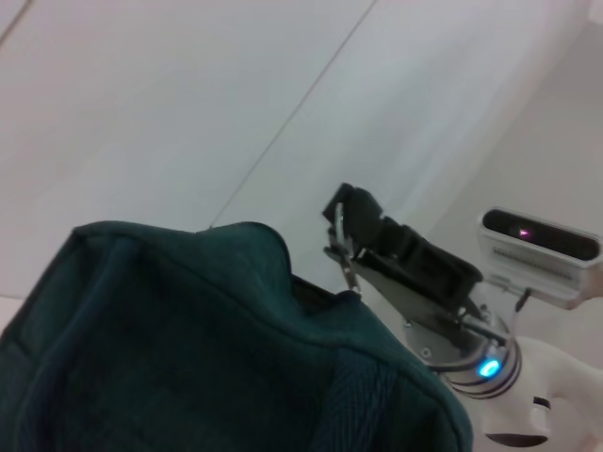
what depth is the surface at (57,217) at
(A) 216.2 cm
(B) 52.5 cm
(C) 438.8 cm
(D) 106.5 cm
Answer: B
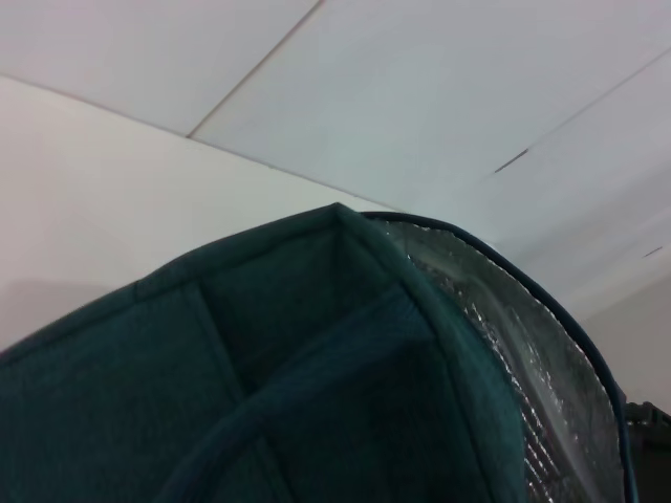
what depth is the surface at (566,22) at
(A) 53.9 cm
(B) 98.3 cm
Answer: A
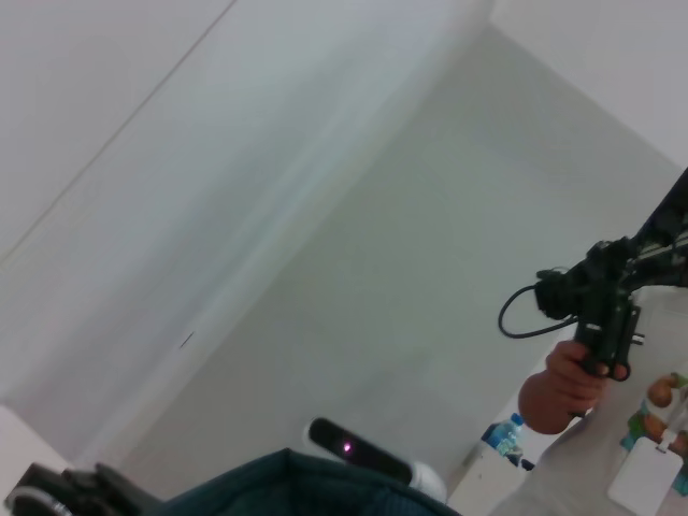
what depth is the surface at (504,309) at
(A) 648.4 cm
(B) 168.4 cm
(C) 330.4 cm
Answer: B
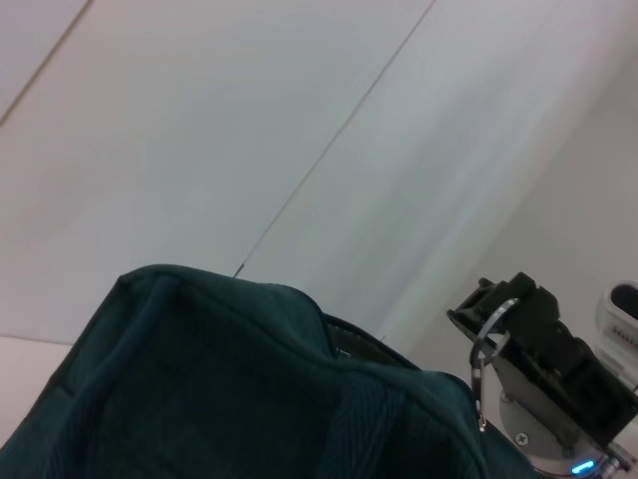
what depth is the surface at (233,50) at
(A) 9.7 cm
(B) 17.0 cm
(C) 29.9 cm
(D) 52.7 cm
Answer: D
